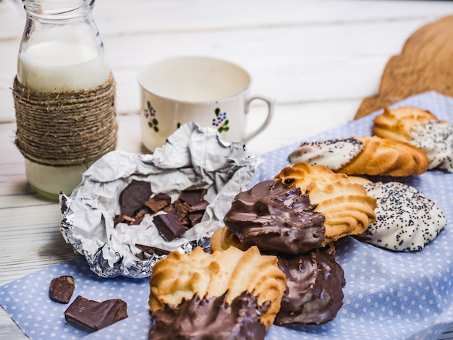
1. Between the swirl shaped cookie at (363,156) and the broken chocolate piece at (95,312), who has larger size in reality?
(1) the swirl shaped cookie (2) the broken chocolate piece
(1) the swirl shaped cookie
2. As seen in the photo, which lies farther from the camera: the swirl shaped cookie at (363,156) or the golden baked cookie at (218,278)?
(1) the swirl shaped cookie (2) the golden baked cookie
(1) the swirl shaped cookie
3. Which is the closer of the two, the white ceramic mug at (196,98) or the broken chocolate piece at (95,312)?
(1) the white ceramic mug (2) the broken chocolate piece
(2) the broken chocolate piece
4. So how long's the white ceramic mug at (196,98)?
(1) 9.7 cm (2) 15.5 cm (3) 39.9 cm (4) 24.9 cm
(1) 9.7 cm
5. Work out how far the golden baked cookie at (218,278) is from the swirl shaped cookie at (363,156).
(1) 2.4 cm (2) 16.1 cm (3) 4.5 cm (4) 8.5 cm
(2) 16.1 cm
